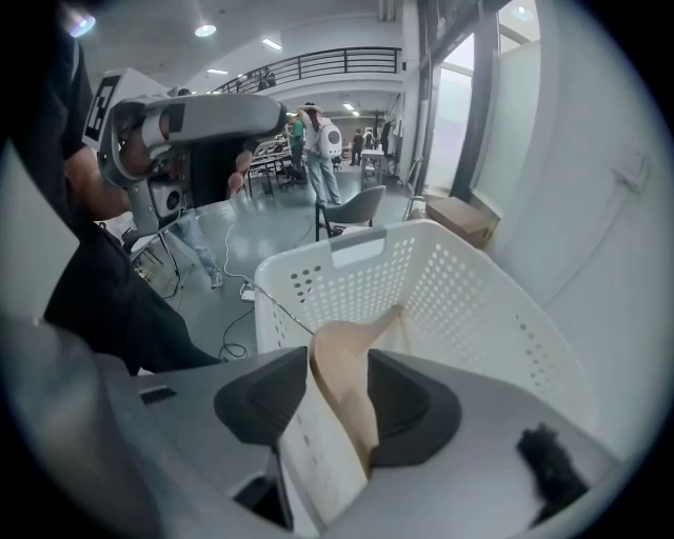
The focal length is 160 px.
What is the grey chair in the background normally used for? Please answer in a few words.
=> Sitting on
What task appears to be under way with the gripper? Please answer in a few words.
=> Handling a tan object at a white basket
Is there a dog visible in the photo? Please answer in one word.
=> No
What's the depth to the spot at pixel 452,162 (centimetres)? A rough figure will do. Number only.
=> 209
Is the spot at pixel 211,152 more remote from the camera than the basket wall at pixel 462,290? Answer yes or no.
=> No
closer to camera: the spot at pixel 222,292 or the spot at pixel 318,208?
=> spot at pixel 318,208
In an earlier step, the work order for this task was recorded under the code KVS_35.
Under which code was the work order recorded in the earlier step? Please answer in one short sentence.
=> The work order was recorded under the code KVS_35.
